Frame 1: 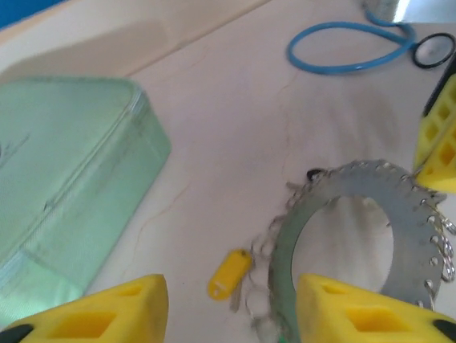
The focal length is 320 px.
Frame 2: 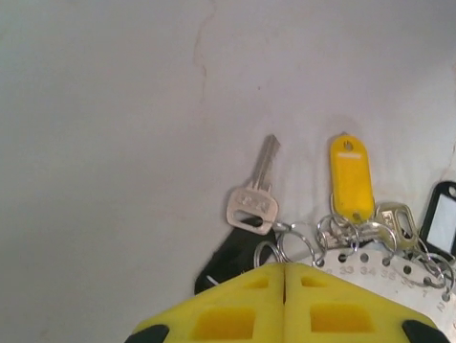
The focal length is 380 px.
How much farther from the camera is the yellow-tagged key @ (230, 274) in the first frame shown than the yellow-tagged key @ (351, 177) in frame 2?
6.2 centimeters

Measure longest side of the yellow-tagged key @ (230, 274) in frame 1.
approximately 4.9 centimeters

